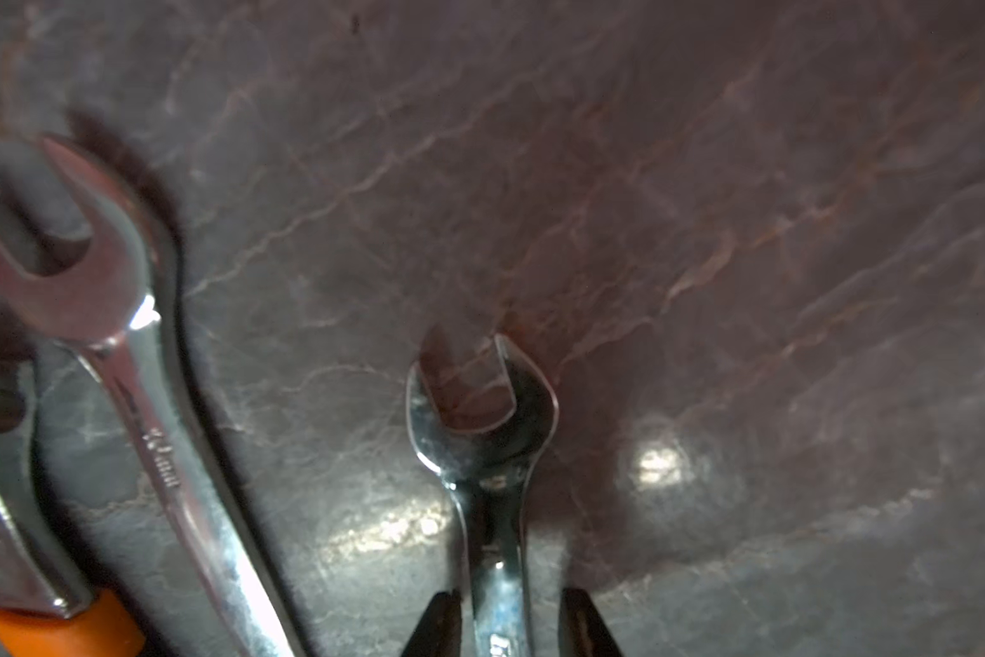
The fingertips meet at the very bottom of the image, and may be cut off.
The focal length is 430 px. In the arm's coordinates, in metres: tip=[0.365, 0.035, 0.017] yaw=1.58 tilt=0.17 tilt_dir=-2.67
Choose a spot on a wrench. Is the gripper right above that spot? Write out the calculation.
Wrench: at (500, 503)
Spot straight below the gripper: (507, 604)
Error right in the image: about -0.002 m
Error up in the image: about 0.024 m
Image right, in the arm's axes = (cos(yaw), sin(yaw)) = (cos(1.58), sin(1.58)) = (-0.009, 1.000)
Image up, in the arm's axes = (-sin(yaw), cos(yaw)) = (-1.000, -0.009)
Move = error right * image right + error up * image up = -0.002 * (-0.009, 1.000) + 0.024 * (-1.000, -0.009) = (-0.024, -0.002) m
Goal = tip + move = (0.365, 0.035) + (-0.024, -0.002) = (0.341, 0.033) m
Length of the move = sqrt((-0.024)^2 + (-0.002)^2) = 0.024 m
Lined up (within 0.02 m)? 0.024 >= 0.02, so no
